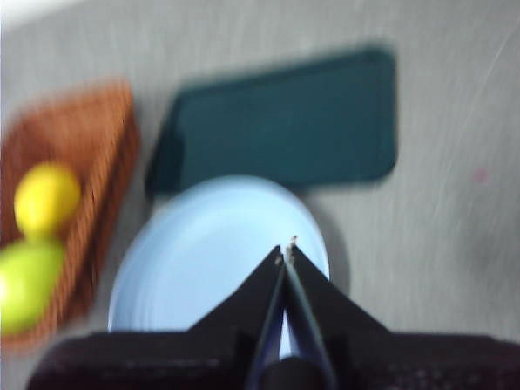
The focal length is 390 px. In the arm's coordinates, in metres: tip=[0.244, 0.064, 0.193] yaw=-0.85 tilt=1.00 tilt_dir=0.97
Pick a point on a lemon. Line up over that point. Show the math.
Lemon: at (48, 198)
Where the gripper would land: (381, 365)
Offset right in the image ≈ -0.292 m
Offset up in the image ≈ 0.153 m
Image right, in the arm's axes = (cos(yaw), sin(yaw)) = (cos(-0.85), sin(-0.85)) = (0.660, -0.751)
Image up, in the arm's axes = (-sin(yaw), cos(yaw)) = (0.751, 0.660)
Move = offset right * image right + offset up * image up = -0.292 * (0.660, -0.751) + 0.153 * (0.751, 0.660) = (-0.078, 0.320) m
New position = tip + move = (0.244, 0.064) + (-0.078, 0.320) = (0.166, 0.384) m
Distance to move = sqrt((-0.078)^2 + 0.320^2) = 0.329 m
Lined up already (within 0.02 m)? 0.329 >= 0.02, so no
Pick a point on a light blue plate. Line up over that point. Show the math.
Light blue plate: at (210, 250)
Where the gripper would land: (381, 365)
Offset right in the image ≈ -0.141 m
Offset up in the image ≈ 0.100 m
Image right, in the arm's axes = (cos(yaw), sin(yaw)) = (cos(-0.85), sin(-0.85)) = (0.660, -0.751)
Image up, in the arm's axes = (-sin(yaw), cos(yaw)) = (0.751, 0.660)
Move = offset right * image right + offset up * image up = -0.141 * (0.660, -0.751) + 0.100 * (0.751, 0.660) = (-0.018, 0.172) m
New position = tip + move = (0.244, 0.064) + (-0.018, 0.172) = (0.226, 0.236) m
Distance to move = sqrt((-0.018)^2 + 0.172^2) = 0.173 m
Lined up already (within 0.02 m)? 0.173 >= 0.02, so no
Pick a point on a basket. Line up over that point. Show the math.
Basket: at (88, 119)
Where the gripper would land: (381, 365)
Offset right in the image ≈ -0.311 m
Offset up in the image ≈ 0.281 m
Image right, in the arm's axes = (cos(yaw), sin(yaw)) = (cos(-0.85), sin(-0.85)) = (0.660, -0.751)
Image up, in the arm's axes = (-sin(yaw), cos(yaw)) = (0.751, 0.660)
Move = offset right * image right + offset up * image up = -0.311 * (0.660, -0.751) + 0.281 * (0.751, 0.660) = (0.006, 0.419) m
New position = tip + move = (0.244, 0.064) + (0.006, 0.419) = (0.250, 0.483) m
Distance to move = sqrt(0.006^2 + 0.419^2) = 0.419 m
Lined up already (within 0.02 m)? 0.419 >= 0.02, so no
